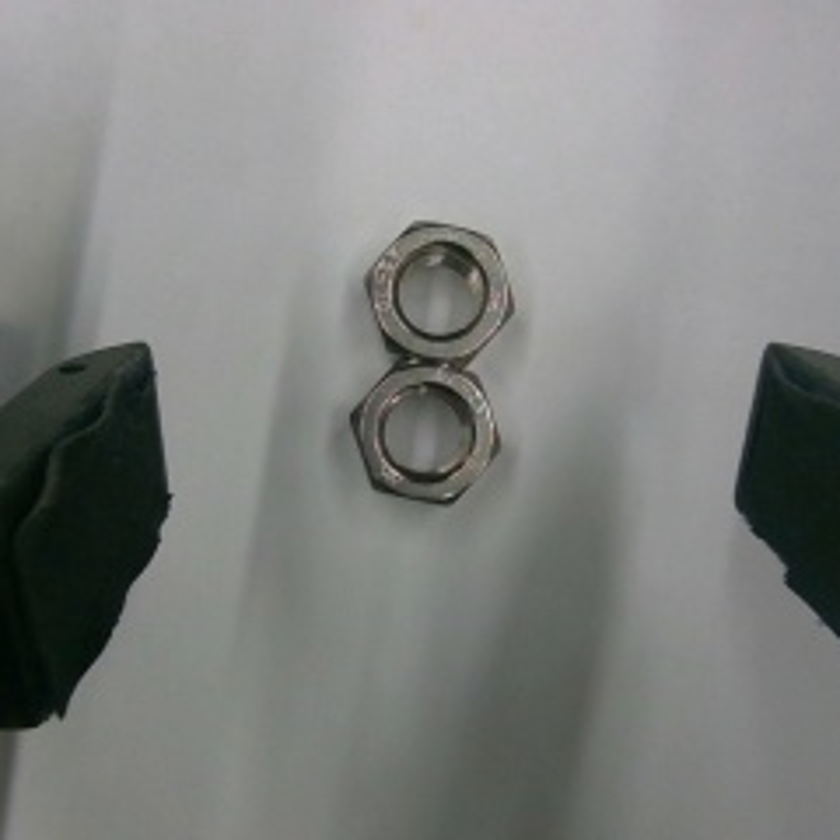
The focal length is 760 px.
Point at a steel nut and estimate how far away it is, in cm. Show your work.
Pixel: (414, 379)
Endpoints: (404, 366), (450, 503)
Size in the image = sqrt((450 - 404)^2 + (503 - 366)^2) = 145 px
True size ≈ 2.2 cm
Depth = focal length * true size / size in the image = 760 * 2.2 / 145 = 11.5 cm
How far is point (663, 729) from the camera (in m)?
0.125
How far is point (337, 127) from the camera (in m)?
0.126
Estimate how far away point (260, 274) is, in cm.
12.5
